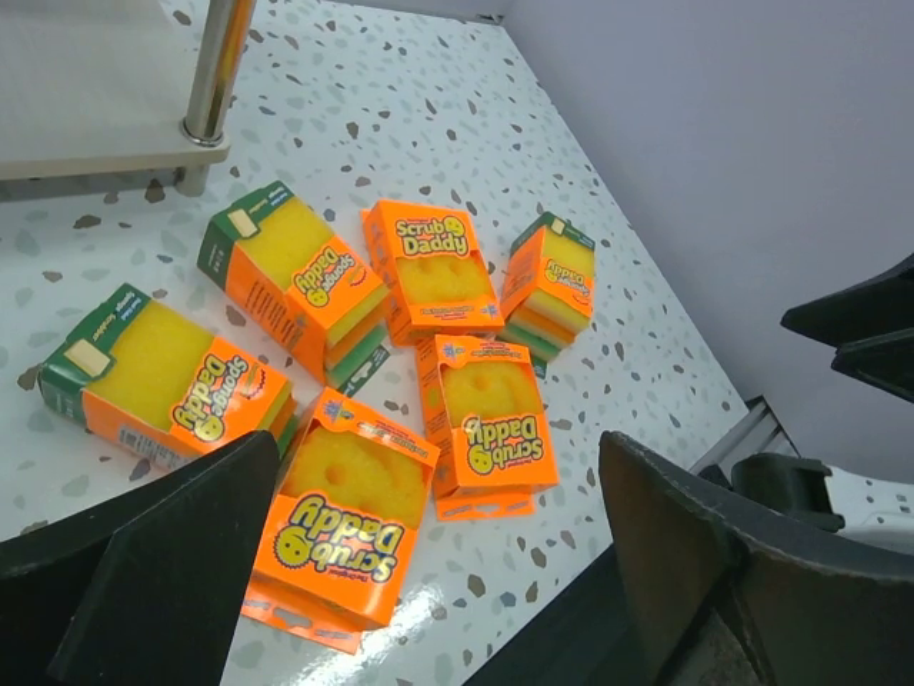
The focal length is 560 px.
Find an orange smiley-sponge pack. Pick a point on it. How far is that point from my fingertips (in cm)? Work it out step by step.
Where the fingertips would meet: at (435, 439), depth ≈ 14.8 cm
Orange smiley-sponge pack: at (340, 532), depth ≈ 36.2 cm
Ahead = object depth − fingertip depth = 36.2 − 14.8 = 21.4 cm
Right of the fingertips ≈ -7.4 cm
Down from the fingertips ≈ 9.6 cm
Total distance = √(ahead² + right² + down²) = √(21.4² + (-7.4)² + 9.6²) = 24.6 cm
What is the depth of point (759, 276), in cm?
74.9
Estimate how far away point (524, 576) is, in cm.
47.1
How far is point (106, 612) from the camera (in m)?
0.076
